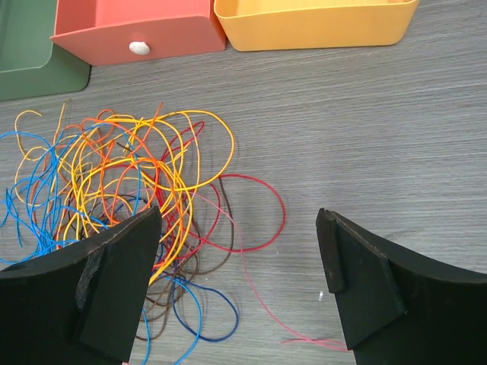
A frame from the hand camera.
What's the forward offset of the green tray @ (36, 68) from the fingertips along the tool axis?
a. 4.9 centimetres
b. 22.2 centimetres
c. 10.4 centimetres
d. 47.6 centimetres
b
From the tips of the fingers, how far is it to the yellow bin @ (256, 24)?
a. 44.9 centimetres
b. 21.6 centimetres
b
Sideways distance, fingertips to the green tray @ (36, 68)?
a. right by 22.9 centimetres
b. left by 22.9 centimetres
b
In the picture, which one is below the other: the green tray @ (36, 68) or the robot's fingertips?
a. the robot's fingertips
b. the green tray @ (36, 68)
a
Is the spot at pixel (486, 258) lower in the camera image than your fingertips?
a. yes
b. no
a
